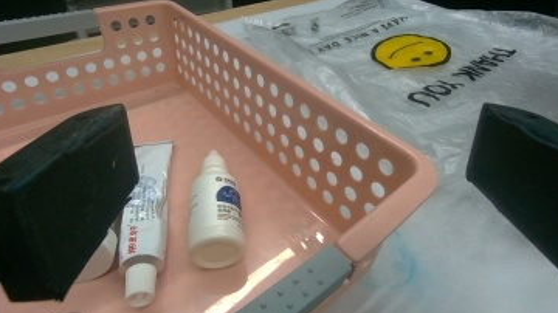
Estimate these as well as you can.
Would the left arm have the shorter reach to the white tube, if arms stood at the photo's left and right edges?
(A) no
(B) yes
B
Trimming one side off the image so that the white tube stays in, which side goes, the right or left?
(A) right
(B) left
A
